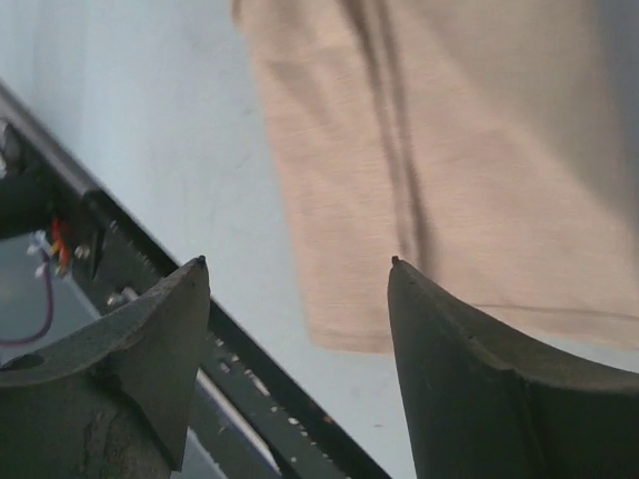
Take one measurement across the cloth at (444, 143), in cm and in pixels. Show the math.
Real size ≈ 16.0 cm
Endpoints: (278, 176), (615, 111)
Apparent size = √((615 − 278)² + (176 − 111)²) = 343 px
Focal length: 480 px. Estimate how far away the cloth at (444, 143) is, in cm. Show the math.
Depth = focal length × real size ÷ apparent size = 480 × 16.0 ÷ 343 = 22.4 cm
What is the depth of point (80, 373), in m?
0.066
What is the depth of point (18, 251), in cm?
62.2
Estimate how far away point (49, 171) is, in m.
0.476
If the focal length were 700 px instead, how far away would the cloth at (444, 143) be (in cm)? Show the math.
Depth = focal length × real size ÷ apparent size = 700 × 16.0 ÷ 343 = 32.7 cm
